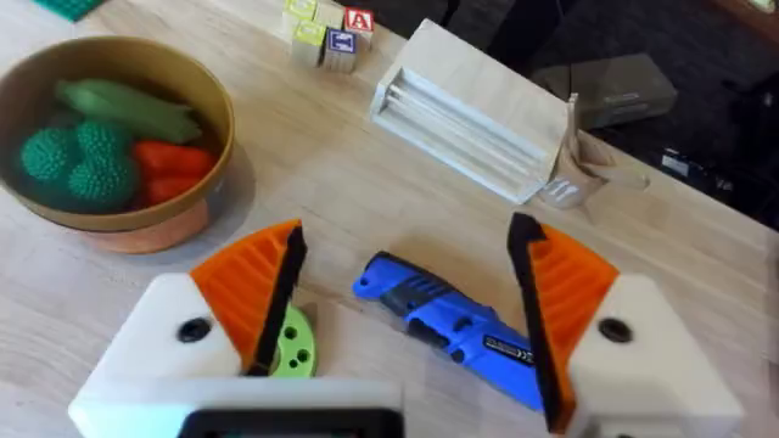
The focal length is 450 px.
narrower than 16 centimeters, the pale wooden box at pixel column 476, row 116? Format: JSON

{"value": true}

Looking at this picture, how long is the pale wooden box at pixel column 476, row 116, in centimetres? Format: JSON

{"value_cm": 18.3}

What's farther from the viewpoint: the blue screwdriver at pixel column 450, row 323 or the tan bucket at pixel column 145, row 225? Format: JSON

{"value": "blue screwdriver"}

